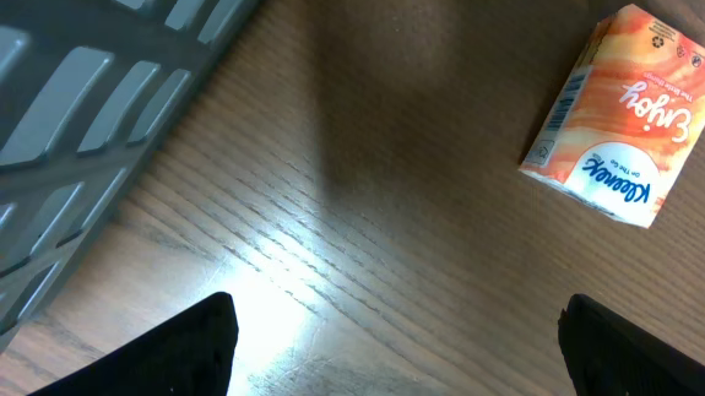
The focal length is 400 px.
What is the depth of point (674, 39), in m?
0.154
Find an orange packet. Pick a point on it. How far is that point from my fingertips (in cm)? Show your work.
Where the fingertips would meet: pixel (390, 316), depth ≈ 9.5 cm
Orange packet: pixel (646, 82), depth ≈ 15.3 cm
Forward = object depth − fingertip depth = 15.3 − 9.5 = 5.8 cm
Right of the fingertips ≈ 9.9 cm
Down from the fingertips ≈ -7.0 cm
Straight-line distance = √(forward² + right² + down²) = √(5.8² + 9.9² + (-7.0)²) = 13.4 cm
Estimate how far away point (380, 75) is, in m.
0.175
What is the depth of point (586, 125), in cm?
15.6
